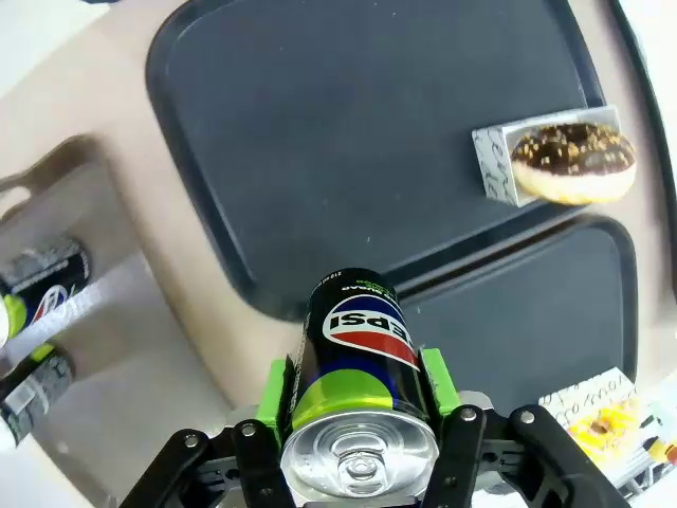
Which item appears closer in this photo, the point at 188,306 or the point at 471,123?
the point at 471,123

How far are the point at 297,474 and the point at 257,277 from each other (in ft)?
0.673

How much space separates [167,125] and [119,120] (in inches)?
1.84

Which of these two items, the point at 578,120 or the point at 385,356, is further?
the point at 578,120

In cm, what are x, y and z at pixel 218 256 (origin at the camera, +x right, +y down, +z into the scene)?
(-9.2, -0.2, 28.4)

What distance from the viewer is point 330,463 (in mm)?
100

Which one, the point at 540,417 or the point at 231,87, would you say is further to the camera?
the point at 231,87

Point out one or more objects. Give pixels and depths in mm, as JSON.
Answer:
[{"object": "Pepsi can", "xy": [358, 331], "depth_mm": 132}]

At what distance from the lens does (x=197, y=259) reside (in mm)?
289

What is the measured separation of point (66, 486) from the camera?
36.8 centimetres

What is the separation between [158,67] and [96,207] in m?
0.124

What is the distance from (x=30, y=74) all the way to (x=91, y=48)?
75 millimetres

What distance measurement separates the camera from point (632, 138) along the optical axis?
0.270 meters

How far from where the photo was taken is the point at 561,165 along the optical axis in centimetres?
19.9

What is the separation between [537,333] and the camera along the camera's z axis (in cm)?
31.8

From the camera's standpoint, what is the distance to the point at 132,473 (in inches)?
13.77

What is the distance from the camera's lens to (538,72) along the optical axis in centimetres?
25.0

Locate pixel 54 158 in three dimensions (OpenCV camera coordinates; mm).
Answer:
(-229, -81, 242)
